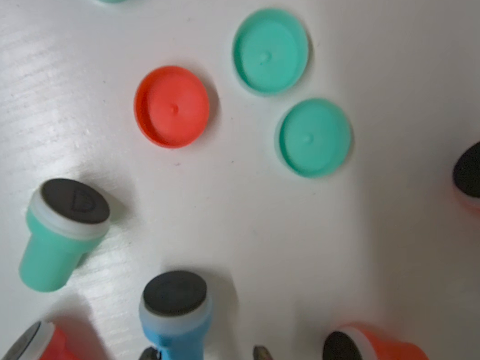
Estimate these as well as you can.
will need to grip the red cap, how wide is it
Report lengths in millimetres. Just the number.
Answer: 27
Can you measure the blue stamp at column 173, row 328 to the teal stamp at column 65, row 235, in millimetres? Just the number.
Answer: 46
